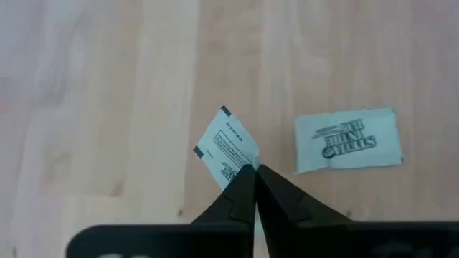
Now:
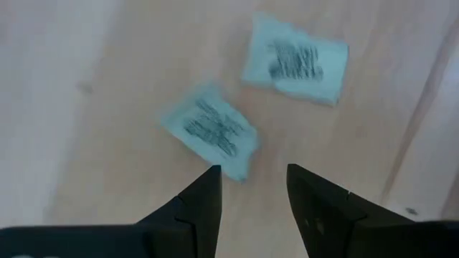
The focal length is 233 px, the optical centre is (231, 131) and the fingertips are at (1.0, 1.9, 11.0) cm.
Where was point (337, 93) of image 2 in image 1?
[398, 152]
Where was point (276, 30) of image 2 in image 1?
[316, 120]
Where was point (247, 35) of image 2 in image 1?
[291, 137]
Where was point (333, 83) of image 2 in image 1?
[389, 145]
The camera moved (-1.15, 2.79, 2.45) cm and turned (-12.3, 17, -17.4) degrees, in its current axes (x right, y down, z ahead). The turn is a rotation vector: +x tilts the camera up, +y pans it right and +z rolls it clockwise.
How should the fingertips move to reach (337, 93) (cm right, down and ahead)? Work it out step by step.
In image 1: (398, 152)
Lens distortion: small
Without the rotation = (398, 152) rotated by (12.3, -17, 17.4) degrees = (304, 135)
Disparity in y = 135 − 93 = 42 px
Pixels from centre = 135 − 131 = 4 px
Depth = (focal length × move down − pixels from centre × move ahead) ÷ disparity = (233 × 2.79 − 4 × 2.45) ÷ 42 = (650.07 − 9.8) ÷ 42 = 640.27 ÷ 42 = 15.2 cm
Right of the camera = (x − centre x) × depth ÷ focal length = (337 − 231) × 15.2 ÷ 233 = 6.9 cm
Down from the camera = (y − centre y) × depth ÷ focal length = (93 − 131) × 15.2 ÷ 233 = -2.5 cm
Offset = (right, down, depth) − fingertips = (6.9, -2.5, 15.2) − (1.0, 1.9, 11.0) = (5.9, -4.4, 4.2) cm
Would the fingertips close on that exact spot? no
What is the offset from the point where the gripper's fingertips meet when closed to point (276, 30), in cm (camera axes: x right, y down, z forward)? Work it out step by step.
In image 1: (316, 120)
Lens distortion: small
Without the rotation = (316, 120) rotated by (12.3, -17, 17.4) degrees = (252, 86)
Disparity in y = 86 − 30 = 56 px
Pixels from centre = 86 − 131 = -45 px
Depth = (focal length × move down − pixels from centre × move ahead) ÷ disparity = (233 × 2.79 − (-45) × 2.45) ÷ 56 = (650.07 − (-110.25)) ÷ 56 = 760.32 ÷ 56 = 13.6 cm
Right of the camera = (x − centre x) × depth ÷ focal length = (276 − 231) × 13.6 ÷ 233 = 2.6 cm
Down from the camera = (y − centre y) × depth ÷ focal length = (30 − 131) × 13.6 ÷ 233 = -5.9 cm
Offset = (right, down, depth) − fingertips = (2.6, -5.9, 13.6) − (1.0, 1.9, 11.0) = (1.6, -7.8, 2.6) cm
Would the fingertips close on that exact spot? no
